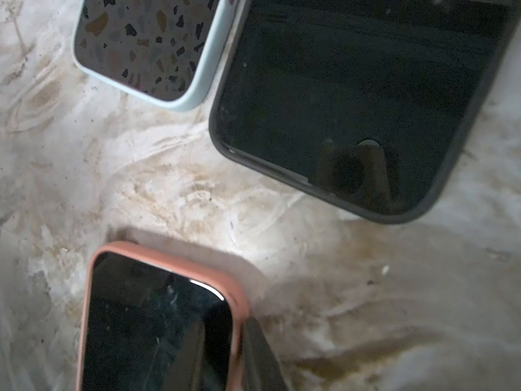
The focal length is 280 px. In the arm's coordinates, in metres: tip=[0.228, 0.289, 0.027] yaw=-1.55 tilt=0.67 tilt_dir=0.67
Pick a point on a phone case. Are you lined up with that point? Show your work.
Phone case: pixel (220, 281)
Where the gripper would land if lowered vertically: (222, 332)
Offset right in the picture ≈ -0.002 m
Offset up in the picture ≈ 0.016 m
Picture right, in the arm's axes = (cos(yaw), sin(yaw)) = (cos(-1.55), sin(-1.55)) = (0.021, -1.000)
Picture up, in the arm's axes = (-sin(yaw), cos(yaw)) = (1.000, 0.021)
Move = offset right × picture right + offset up × picture up = -0.002 × (0.021, -1.000) + 0.016 × (1.000, 0.021) = (0.016, 0.002) m
New position = tip + move = (0.228, 0.289) + (0.016, 0.002) = (0.244, 0.291) m
Length of the move = √(0.016² + 0.002²) = 0.016 m
Lined up (within 0.02 m)? 0.016 < 0.02, so yes
